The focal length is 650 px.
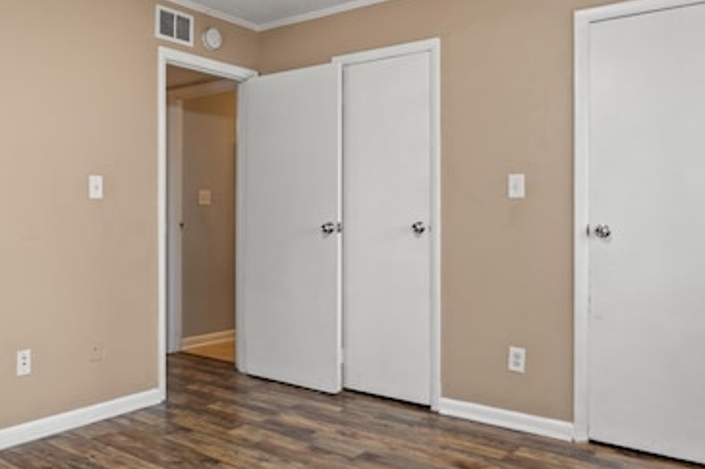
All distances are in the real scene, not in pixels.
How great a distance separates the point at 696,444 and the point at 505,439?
798 millimetres

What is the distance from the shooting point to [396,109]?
3.83 metres

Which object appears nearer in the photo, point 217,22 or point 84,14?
point 84,14

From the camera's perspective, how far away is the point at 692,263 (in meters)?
3.06

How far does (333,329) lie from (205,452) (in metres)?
1.30

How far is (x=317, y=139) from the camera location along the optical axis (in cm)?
407

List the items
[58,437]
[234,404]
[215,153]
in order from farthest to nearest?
[215,153] → [234,404] → [58,437]

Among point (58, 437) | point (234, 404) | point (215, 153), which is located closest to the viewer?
point (58, 437)

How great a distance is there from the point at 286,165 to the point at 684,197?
87.2 inches

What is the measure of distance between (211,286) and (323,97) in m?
2.18

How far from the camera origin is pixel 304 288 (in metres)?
4.14

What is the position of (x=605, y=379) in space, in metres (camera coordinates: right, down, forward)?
(1.18, 0.69, 3.25)

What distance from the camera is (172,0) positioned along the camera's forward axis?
3.73 m

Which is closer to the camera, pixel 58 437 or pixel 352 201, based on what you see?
pixel 58 437

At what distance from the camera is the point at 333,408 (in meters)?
3.72

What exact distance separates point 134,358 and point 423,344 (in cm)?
164

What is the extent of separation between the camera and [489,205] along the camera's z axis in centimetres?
355

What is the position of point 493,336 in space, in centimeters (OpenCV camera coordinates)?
(73, 54, 355)

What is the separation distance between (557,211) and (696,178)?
0.60 meters

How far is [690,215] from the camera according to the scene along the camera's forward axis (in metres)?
3.06

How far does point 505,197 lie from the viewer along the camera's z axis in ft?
11.5

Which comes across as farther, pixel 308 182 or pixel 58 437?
pixel 308 182

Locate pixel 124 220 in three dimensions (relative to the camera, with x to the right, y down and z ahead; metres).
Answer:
(-1.27, -0.07, 3.45)
